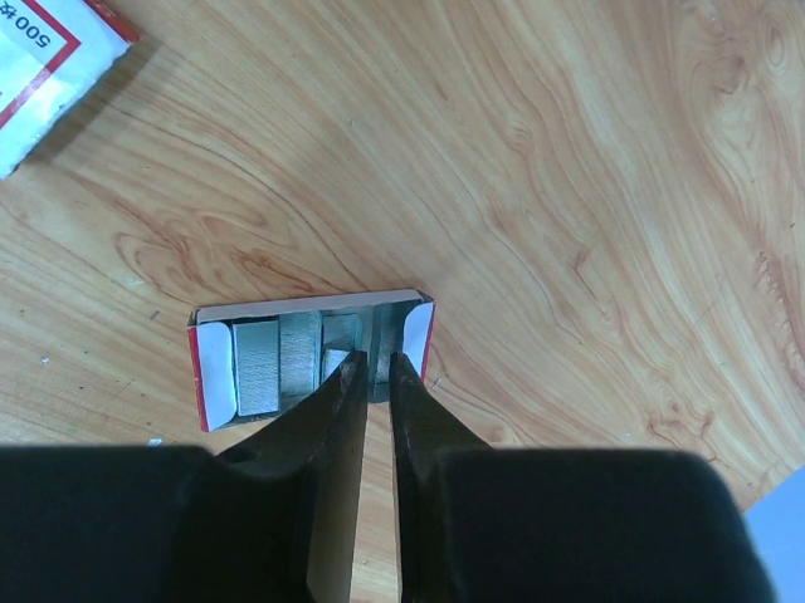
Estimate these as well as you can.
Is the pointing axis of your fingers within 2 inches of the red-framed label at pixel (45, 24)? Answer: No
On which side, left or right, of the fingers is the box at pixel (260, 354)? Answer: From what I can see, left.
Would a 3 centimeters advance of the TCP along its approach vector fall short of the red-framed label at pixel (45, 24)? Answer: No
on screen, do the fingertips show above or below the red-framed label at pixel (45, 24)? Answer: In the shot, the fingertips are below the red-framed label at pixel (45, 24).
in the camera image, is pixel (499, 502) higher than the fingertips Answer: No.
